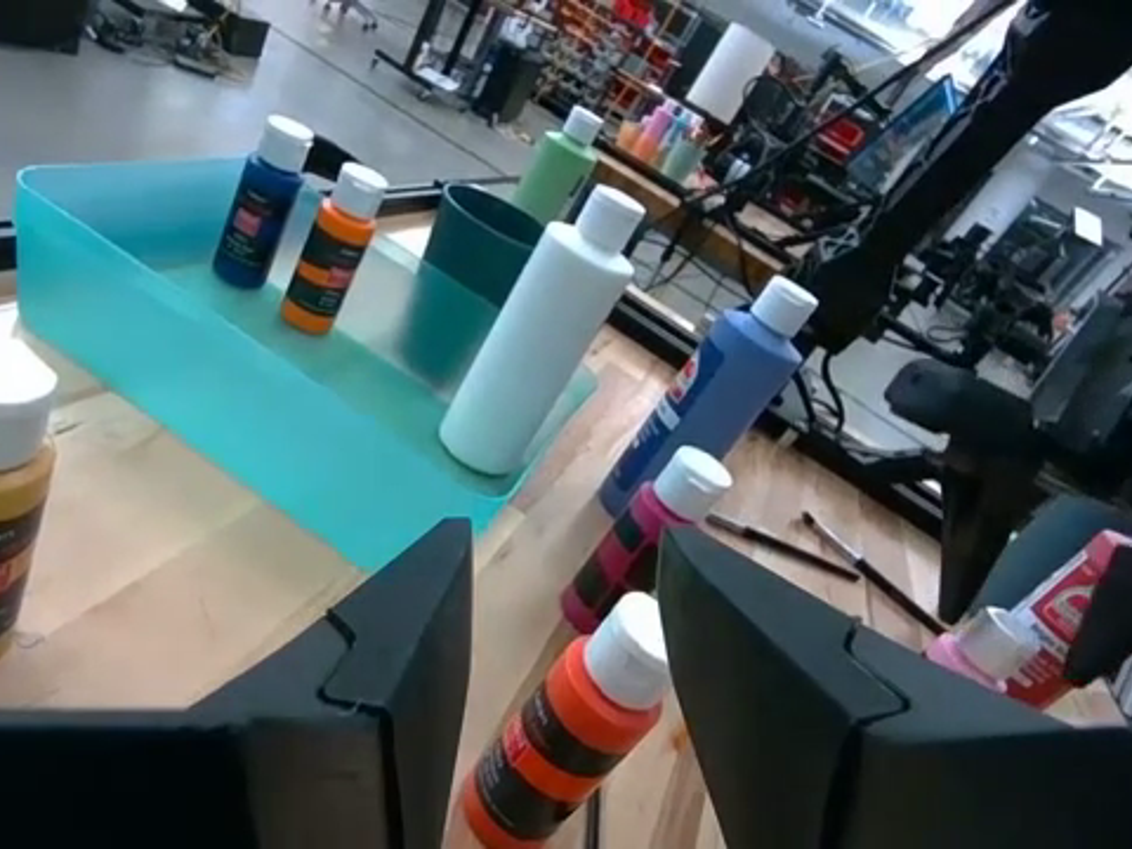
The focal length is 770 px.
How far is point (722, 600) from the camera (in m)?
0.079
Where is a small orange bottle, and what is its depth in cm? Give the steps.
Pixel: (343, 227)
Endpoints: (301, 328), (369, 167)
Span in the image = √((369 - 301)² + (328 - 167)²) = 175 px
Actual span ≈ 10.8 cm
Depth = focal length · actual span / span in the image = 770 · 10.8 / 175 = 47.5 cm
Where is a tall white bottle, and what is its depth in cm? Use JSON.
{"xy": [574, 279], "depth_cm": 37.2}
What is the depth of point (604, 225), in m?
0.371
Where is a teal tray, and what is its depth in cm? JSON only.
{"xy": [307, 411], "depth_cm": 31.1}
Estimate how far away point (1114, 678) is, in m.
0.659
